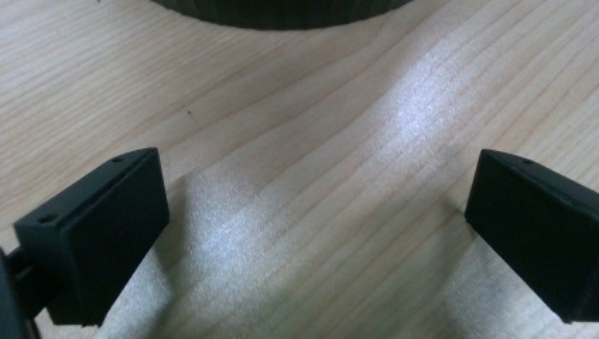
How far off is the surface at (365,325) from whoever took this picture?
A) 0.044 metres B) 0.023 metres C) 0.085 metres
C) 0.085 metres
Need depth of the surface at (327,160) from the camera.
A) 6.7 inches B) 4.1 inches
B) 4.1 inches
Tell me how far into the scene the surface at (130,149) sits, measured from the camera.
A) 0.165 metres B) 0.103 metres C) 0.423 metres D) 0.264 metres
B) 0.103 metres
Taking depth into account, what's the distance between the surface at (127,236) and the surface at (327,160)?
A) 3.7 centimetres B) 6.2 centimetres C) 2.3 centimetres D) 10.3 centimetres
B) 6.2 centimetres
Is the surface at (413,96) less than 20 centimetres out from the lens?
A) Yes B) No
A) Yes
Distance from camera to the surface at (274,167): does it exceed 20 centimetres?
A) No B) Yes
A) No
